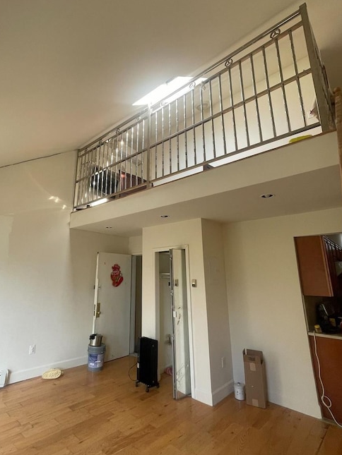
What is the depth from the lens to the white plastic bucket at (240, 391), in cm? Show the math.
Edge pixels: (239, 382), (239, 401)
Real size parallel to the image plane ≈ 25.8 cm
Apparent size = 401 − 382 = 19 px
Focal length ≈ 230 px
Distance from the camera = focal length × real size / apparent size = 230 × 25.8 / 19 = 312.3 cm
